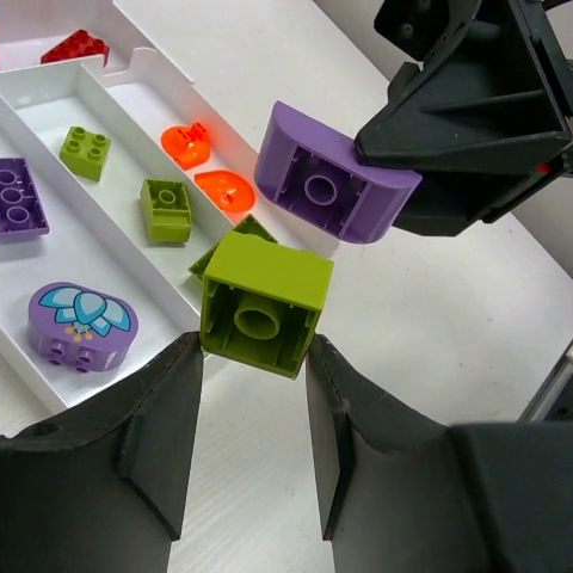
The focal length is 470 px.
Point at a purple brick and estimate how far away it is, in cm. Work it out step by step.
Position in the image: (309, 173)
Endpoints: (263, 144), (395, 215)
Apparent size = sqrt((395 - 263)**2 + (215 - 144)**2) = 150 px
Actual size ~ 5.9 cm
Distance from the camera = focal length * actual size / apparent size = 470 * 5.9 / 150 = 18.5 cm
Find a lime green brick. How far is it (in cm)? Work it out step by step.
Position in the image: (265, 289)
Endpoints: (203, 285), (318, 320)
Apparent size = sqrt((318 - 203)**2 + (320 - 285)**2) = 120 px
Actual size ~ 3.3 cm
Distance from the camera = focal length * actual size / apparent size = 470 * 3.3 / 120 = 12.9 cm
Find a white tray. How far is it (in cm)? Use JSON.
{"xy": [39, 118], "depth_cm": 37.9}
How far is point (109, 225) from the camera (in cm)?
32.7
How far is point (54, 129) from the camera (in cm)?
37.9
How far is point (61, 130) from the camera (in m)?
0.38
